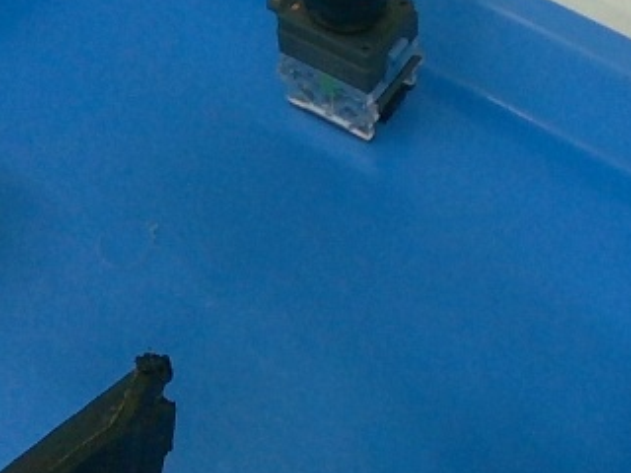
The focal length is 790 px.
Quick check: how far is the surface at [0, 203] from the surface at [137, 97], in centimetres?

5.3 cm.

Estimate how far from the lens the surface at [610, 219] is. I need it in centimetres.

23.2 cm.

Find the depth of the surface at [480, 223]. I need it in centimetres.

23.4 cm.

